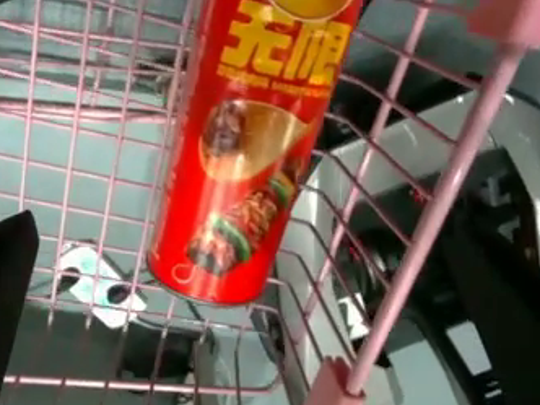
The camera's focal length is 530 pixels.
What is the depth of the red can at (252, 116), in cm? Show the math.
Physical size ~ 6.0 cm
Endpoints: (187, 96), (316, 137)
Size in pixels = sqrt((316 - 187)**2 + (137 - 96)**2) = 135 px
Depth = focal length * physical size / size in pixels = 530 * 6.0 / 135 = 23.6 cm
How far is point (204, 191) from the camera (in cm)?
23.9
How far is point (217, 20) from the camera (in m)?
0.21
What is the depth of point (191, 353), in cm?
109.0
